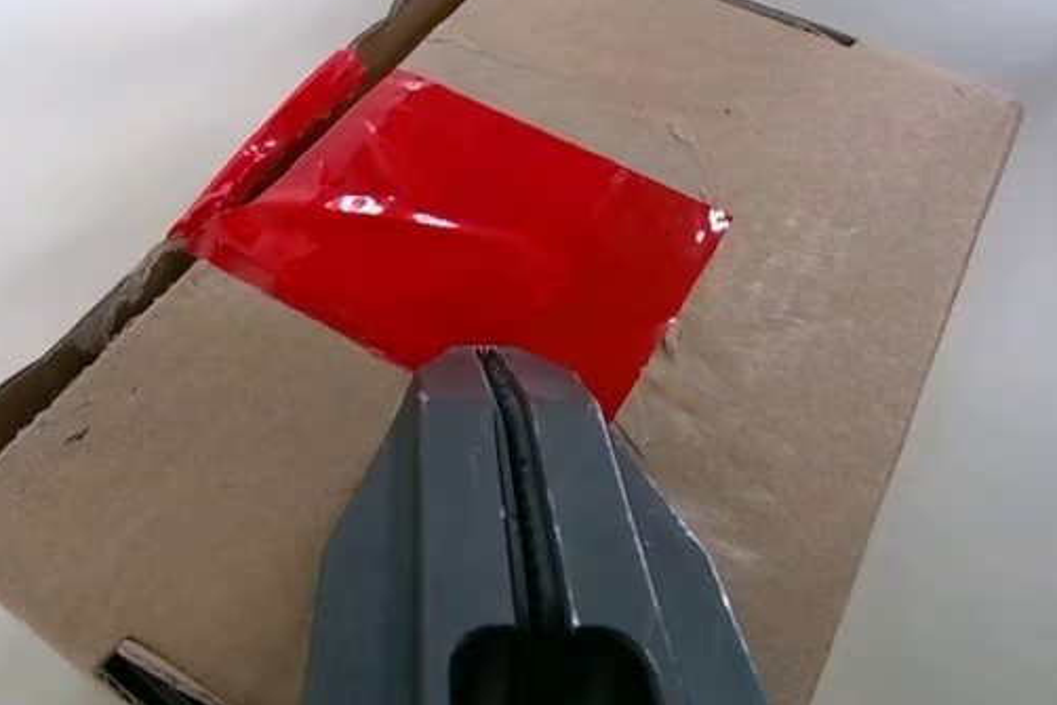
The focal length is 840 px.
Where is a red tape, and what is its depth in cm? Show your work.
Position in the image: (451, 224)
Edges: (291, 166), (664, 332)
Apparent size = √((664 - 291)² + (332 - 166)²) = 408 px
Actual size ≈ 5.8 cm
Depth = focal length × actual size / apparent size = 840 × 5.8 / 408 = 11.9 cm
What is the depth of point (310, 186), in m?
0.120
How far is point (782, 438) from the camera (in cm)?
10.8
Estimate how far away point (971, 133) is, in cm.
12.1
